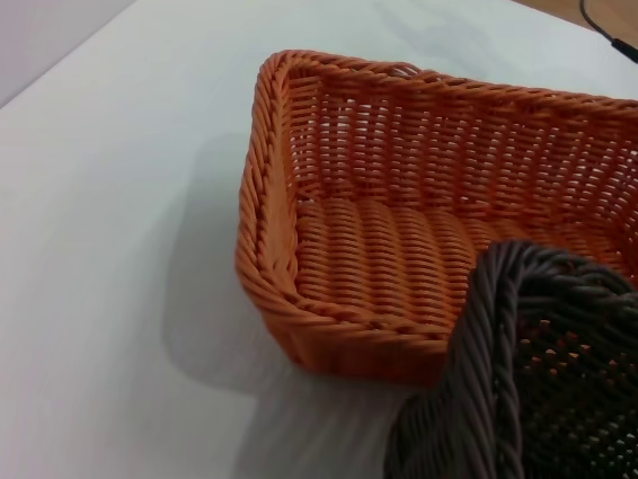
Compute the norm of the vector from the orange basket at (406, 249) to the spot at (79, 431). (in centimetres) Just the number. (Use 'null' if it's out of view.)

25.0

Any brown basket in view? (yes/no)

yes

